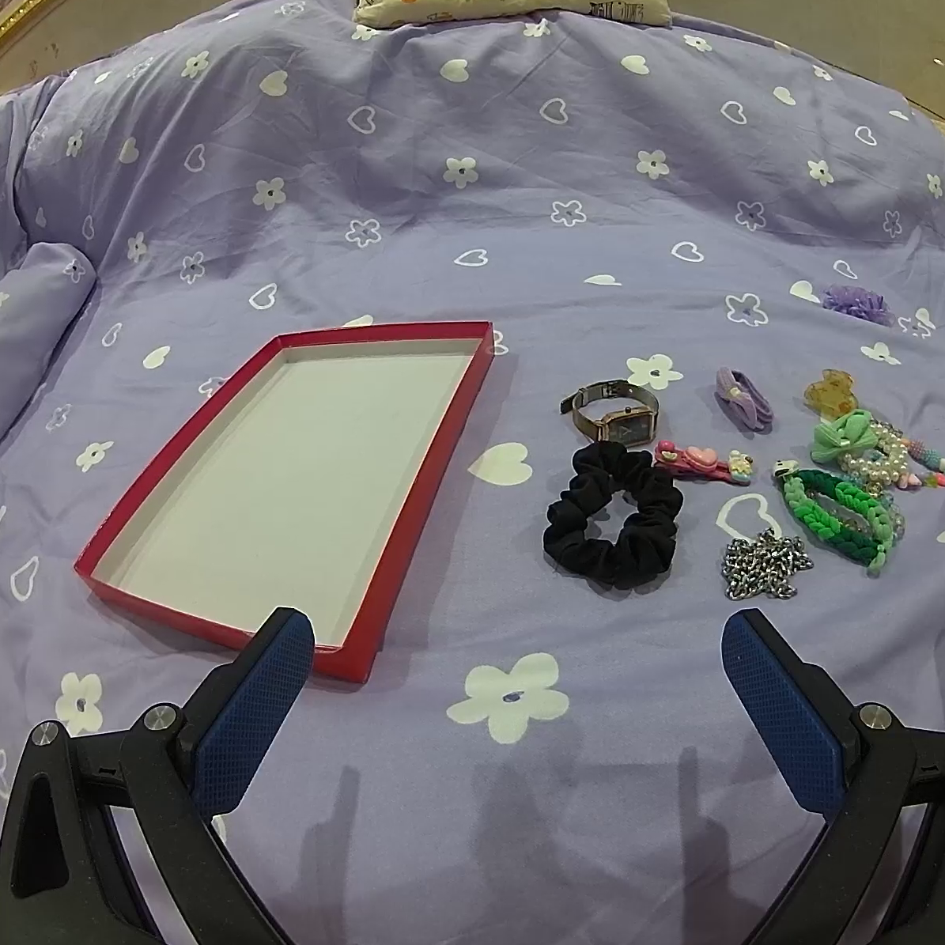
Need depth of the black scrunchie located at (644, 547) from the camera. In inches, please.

7.9 in.

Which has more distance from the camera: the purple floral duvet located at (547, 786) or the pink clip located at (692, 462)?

The pink clip.

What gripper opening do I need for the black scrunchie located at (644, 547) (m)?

0.055 m.

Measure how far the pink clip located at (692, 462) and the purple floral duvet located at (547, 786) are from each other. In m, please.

0.188 m.

